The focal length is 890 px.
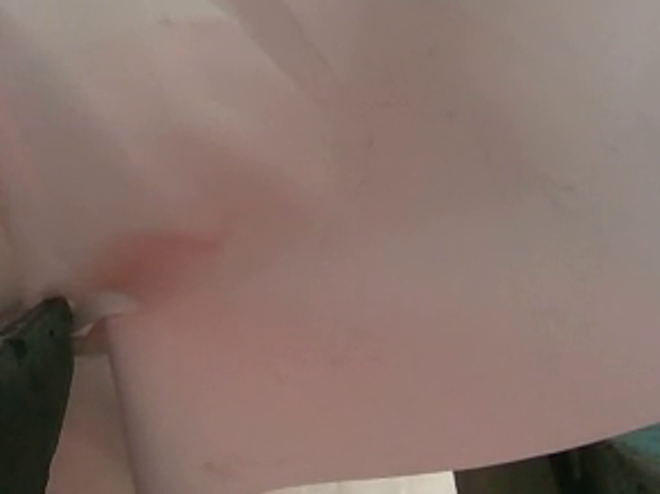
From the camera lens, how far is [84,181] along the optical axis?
133 millimetres

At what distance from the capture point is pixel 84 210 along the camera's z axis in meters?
0.135

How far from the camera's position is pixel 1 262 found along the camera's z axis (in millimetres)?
136

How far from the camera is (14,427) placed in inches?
4.83

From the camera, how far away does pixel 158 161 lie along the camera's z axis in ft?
0.442

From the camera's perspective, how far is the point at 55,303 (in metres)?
0.140
